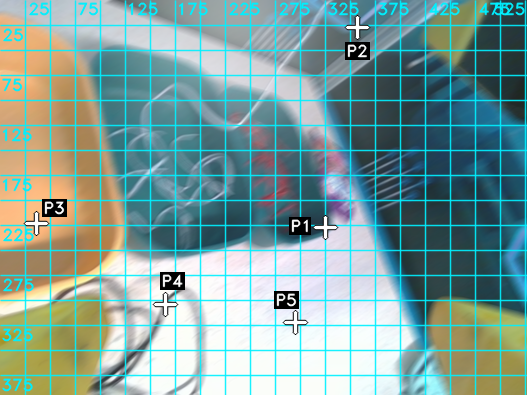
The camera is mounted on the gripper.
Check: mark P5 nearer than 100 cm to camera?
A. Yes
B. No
A. Yes
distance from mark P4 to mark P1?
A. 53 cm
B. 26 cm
B. 26 cm
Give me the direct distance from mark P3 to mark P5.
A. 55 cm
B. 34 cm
B. 34 cm
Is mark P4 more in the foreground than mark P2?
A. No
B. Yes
B. Yes
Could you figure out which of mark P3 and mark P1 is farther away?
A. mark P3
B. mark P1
B. mark P1
